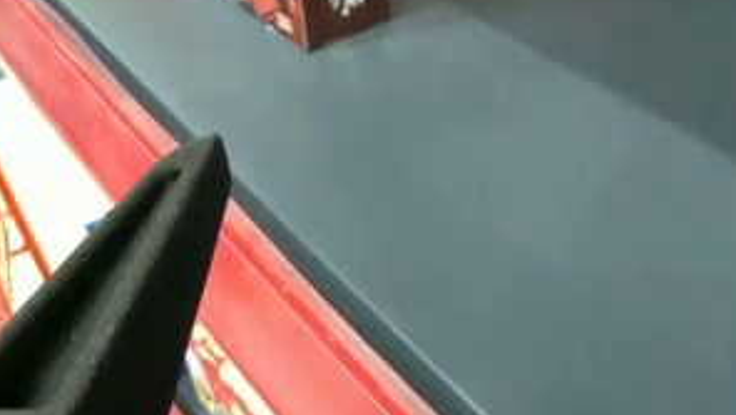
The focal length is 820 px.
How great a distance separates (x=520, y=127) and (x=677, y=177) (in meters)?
0.07

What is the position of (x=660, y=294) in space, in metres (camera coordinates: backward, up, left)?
(-0.252, -0.028, -0.094)

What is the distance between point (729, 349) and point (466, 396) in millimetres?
81

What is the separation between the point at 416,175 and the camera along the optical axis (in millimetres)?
312

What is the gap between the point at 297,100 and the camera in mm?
361

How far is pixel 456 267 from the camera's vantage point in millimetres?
275

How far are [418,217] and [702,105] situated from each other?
0.426 feet

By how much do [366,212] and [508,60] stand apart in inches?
4.31

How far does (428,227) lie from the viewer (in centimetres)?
29.1

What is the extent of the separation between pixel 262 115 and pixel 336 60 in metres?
0.05

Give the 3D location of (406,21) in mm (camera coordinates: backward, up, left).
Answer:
(-394, 91, -20)

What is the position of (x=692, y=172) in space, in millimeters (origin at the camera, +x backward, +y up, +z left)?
(-291, 13, -122)

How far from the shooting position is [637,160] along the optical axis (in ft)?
0.99

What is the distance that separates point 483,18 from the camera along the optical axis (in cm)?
38.9

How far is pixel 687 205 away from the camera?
27.9 cm

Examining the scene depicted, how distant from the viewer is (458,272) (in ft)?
0.90

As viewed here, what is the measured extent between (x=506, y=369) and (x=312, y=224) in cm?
9.5

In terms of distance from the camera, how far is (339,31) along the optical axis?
400 mm
